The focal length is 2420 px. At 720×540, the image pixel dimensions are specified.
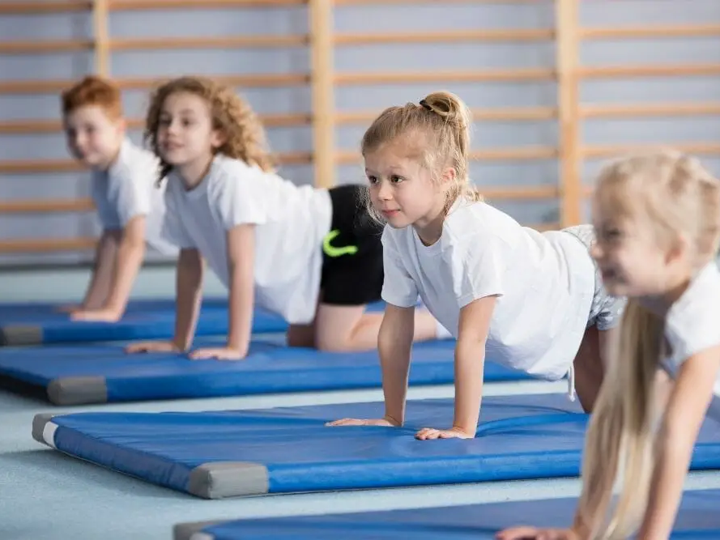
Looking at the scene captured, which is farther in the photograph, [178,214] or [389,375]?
[178,214]

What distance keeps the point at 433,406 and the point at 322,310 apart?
2.01m

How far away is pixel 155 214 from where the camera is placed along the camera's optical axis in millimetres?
9318

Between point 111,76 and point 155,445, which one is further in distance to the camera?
point 111,76

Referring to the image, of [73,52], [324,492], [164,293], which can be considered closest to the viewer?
[324,492]

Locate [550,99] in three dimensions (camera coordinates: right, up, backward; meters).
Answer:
(1.19, 1.07, -15.12)

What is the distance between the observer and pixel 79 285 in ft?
41.7

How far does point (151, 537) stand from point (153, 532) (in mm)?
52

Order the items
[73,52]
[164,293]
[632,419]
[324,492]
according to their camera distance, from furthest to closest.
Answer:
[73,52] > [164,293] > [324,492] > [632,419]

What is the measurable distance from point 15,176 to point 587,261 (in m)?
9.74

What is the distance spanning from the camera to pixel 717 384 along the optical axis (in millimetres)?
3459

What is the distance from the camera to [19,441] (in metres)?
5.54

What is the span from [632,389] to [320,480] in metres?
1.05

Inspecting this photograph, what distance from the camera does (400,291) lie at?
508 centimetres

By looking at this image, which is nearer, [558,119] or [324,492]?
[324,492]

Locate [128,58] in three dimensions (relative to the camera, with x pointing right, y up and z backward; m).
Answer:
(-1.41, 1.29, -14.79)

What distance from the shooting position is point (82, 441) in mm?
4970

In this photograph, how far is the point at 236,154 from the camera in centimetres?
722

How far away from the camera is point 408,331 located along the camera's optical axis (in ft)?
16.7

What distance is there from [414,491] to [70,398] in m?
2.08

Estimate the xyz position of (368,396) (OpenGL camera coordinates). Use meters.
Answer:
(0.02, -0.34, -6.52)

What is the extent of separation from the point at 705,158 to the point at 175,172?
8260 millimetres

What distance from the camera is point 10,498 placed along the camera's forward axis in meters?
4.49
